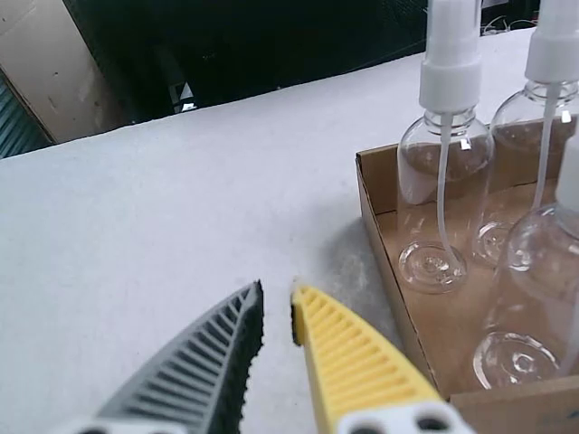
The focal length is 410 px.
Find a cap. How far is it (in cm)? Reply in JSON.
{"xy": [450, 72], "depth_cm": 20.4}
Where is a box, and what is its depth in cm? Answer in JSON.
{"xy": [439, 325], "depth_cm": 27.3}
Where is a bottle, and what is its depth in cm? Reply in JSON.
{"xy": [447, 149], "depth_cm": 21.1}
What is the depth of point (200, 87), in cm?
81.2
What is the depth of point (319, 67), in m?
0.722
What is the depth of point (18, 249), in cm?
41.3
